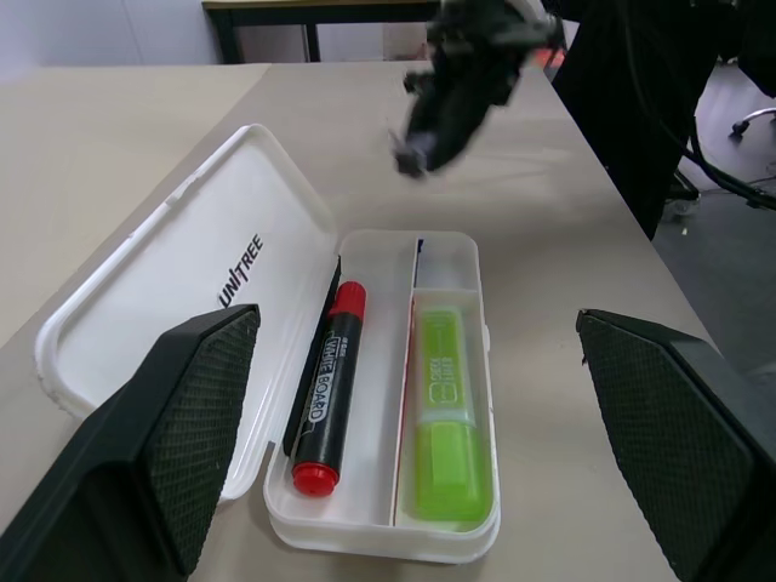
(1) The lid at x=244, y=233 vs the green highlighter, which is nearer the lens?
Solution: the green highlighter
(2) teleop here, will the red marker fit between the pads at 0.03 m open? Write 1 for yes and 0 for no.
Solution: 1
